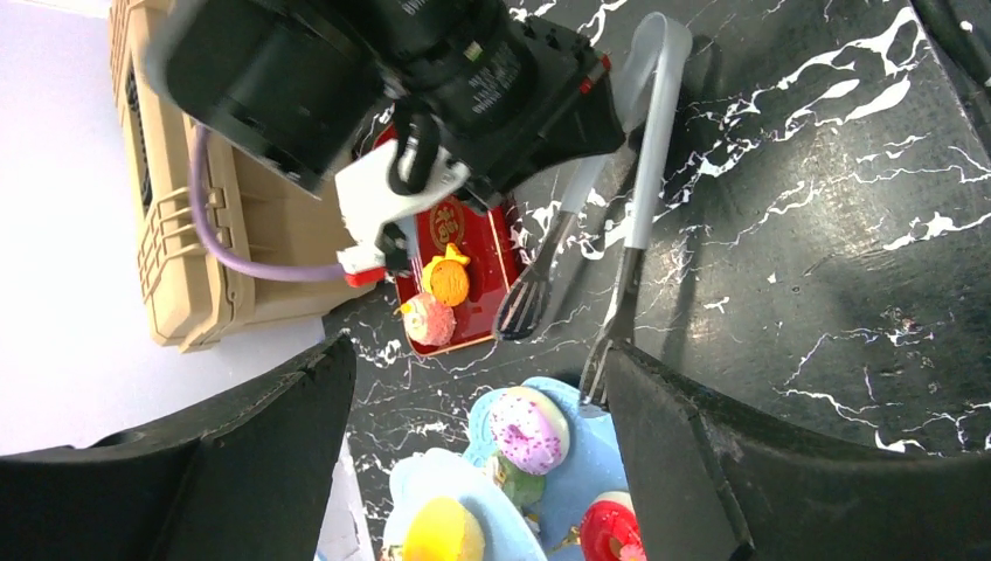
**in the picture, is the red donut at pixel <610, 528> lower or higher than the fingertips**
lower

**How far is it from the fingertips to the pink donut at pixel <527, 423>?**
246 millimeters

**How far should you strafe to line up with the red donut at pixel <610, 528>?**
right: 86 millimeters

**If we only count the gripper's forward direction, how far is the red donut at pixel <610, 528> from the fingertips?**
9 millimeters

